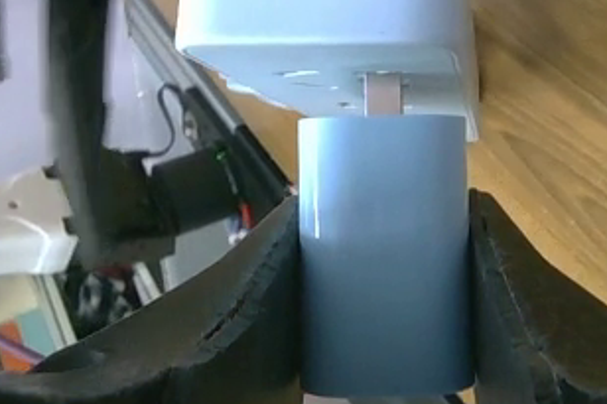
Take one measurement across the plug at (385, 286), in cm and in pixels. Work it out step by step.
Real size ≈ 4.1 cm
Edge pixels: (381, 118), (388, 395)
Size in the image = √((388 − 381)² + (395 − 118)²) = 277 px
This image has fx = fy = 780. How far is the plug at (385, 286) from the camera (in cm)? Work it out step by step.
Depth = focal length × real size / size in the image = 780 × 4.1 / 277 = 11.5 cm
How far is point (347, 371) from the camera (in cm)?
11.6
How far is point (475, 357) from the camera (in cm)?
12.5
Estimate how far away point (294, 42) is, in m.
0.112
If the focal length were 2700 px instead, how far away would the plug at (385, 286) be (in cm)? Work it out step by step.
Depth = focal length × real size / size in the image = 2700 × 4.1 / 277 = 40.0 cm
